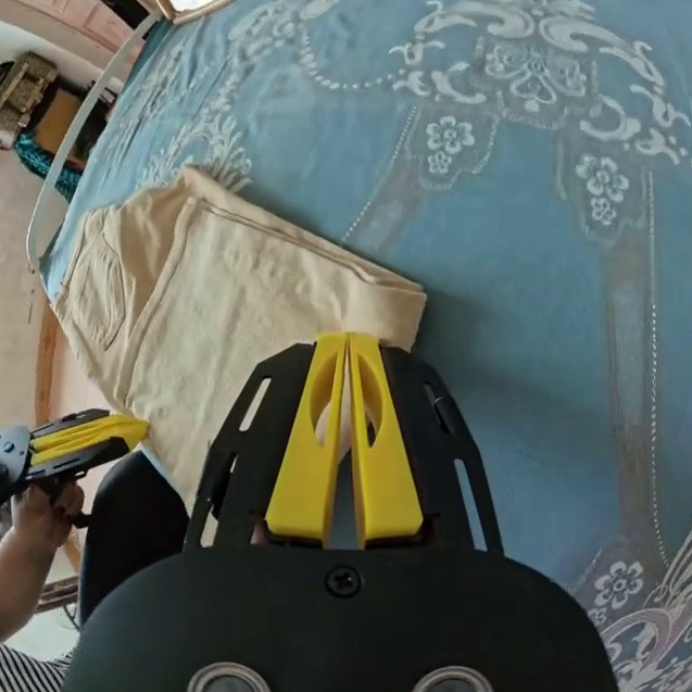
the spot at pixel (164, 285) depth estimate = 0.338 m.
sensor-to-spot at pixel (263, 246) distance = 0.266 m.
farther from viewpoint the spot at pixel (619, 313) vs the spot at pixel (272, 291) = The spot at pixel (272, 291).
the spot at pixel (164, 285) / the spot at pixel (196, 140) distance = 0.237 m.
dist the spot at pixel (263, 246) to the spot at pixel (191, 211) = 0.139 m.
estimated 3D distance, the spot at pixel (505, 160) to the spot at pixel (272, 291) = 0.223 m.
